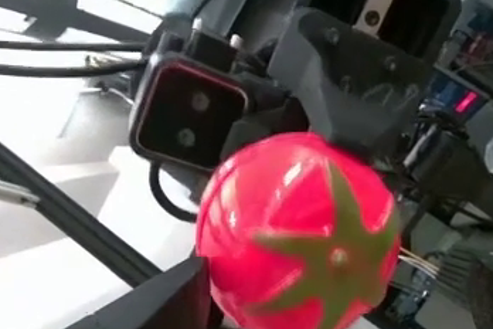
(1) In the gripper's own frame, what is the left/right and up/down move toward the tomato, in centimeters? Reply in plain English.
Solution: About 1.2 centimeters left and 1.1 centimeters up.
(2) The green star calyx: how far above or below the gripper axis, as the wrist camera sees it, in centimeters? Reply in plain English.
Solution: You need 0.8 centimeters up.
